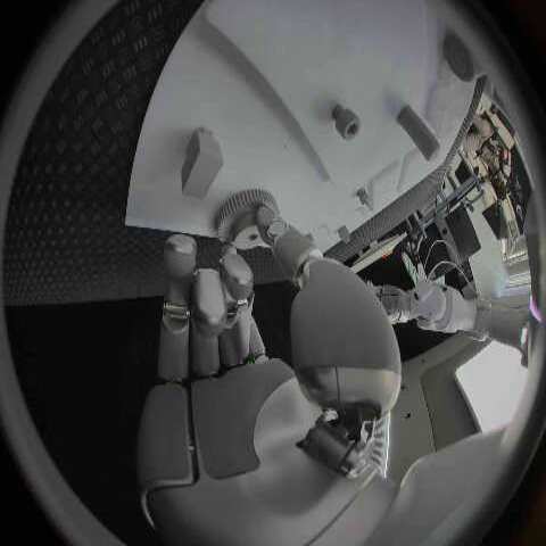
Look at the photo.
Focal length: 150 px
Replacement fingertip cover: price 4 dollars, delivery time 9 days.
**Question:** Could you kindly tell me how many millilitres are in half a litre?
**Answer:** 500 millilitres

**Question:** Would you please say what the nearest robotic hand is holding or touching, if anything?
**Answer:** It is touching a round, ridged piece that looks like a gear.

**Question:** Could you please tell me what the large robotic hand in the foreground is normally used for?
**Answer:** Grasping and handling objects

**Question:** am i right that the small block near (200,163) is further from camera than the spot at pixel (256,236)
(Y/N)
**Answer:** N.

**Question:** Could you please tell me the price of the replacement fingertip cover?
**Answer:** 4 dollars

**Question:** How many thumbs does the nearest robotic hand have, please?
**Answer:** It has one thumb.

